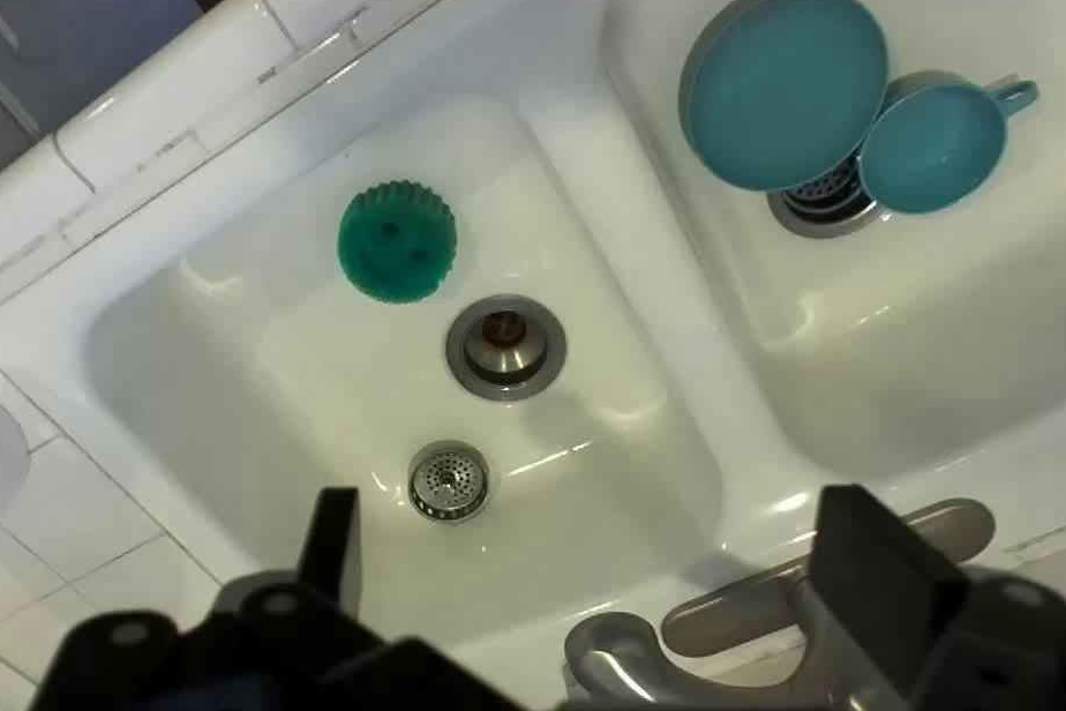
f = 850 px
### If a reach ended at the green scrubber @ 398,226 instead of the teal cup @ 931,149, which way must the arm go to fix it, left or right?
right

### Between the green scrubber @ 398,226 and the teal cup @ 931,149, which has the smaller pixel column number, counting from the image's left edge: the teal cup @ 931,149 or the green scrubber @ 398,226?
the green scrubber

